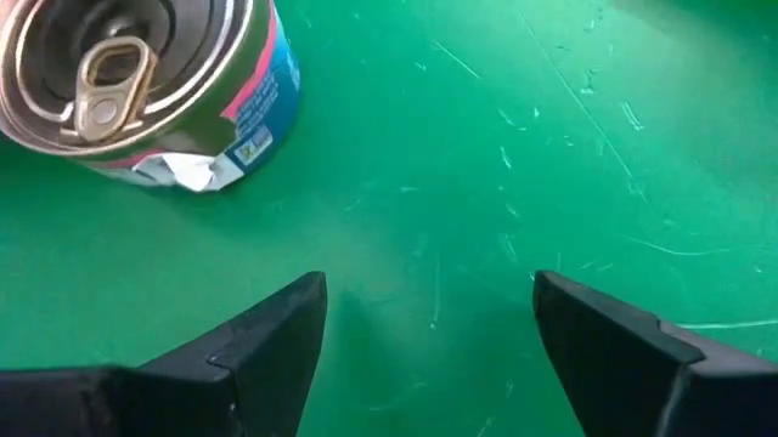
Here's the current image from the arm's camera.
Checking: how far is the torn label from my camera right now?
5 in

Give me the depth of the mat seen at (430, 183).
5 in

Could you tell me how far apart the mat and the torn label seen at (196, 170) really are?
3 in

